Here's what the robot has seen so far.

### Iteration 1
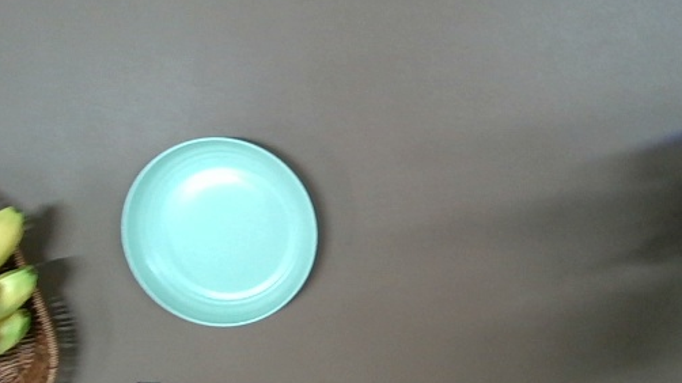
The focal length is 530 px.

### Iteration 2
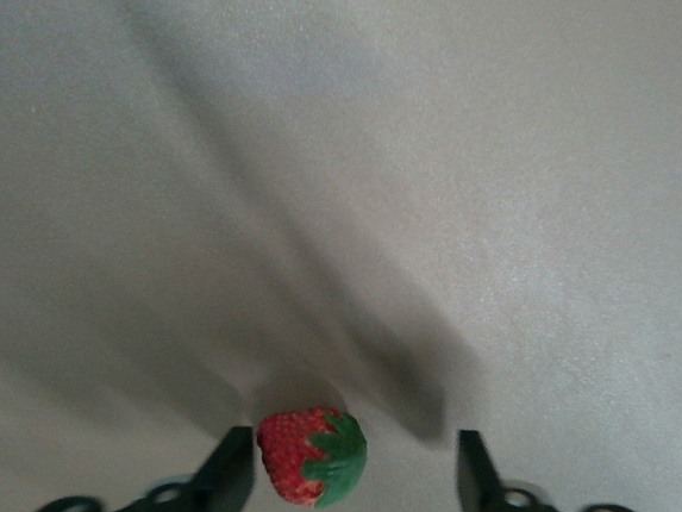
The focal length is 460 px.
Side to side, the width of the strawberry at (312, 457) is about 31 millimeters.
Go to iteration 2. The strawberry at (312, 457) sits 137 millimeters from the camera.
